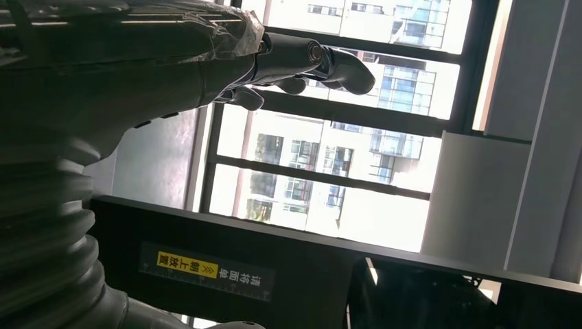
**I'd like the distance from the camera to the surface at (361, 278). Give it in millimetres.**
396

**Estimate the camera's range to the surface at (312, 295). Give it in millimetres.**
405

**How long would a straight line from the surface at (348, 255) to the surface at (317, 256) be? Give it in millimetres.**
41

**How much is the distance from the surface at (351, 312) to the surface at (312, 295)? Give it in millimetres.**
56

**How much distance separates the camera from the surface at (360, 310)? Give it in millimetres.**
398

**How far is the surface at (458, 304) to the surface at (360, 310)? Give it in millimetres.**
126

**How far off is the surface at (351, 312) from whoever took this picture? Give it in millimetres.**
399

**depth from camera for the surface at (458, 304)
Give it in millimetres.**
383

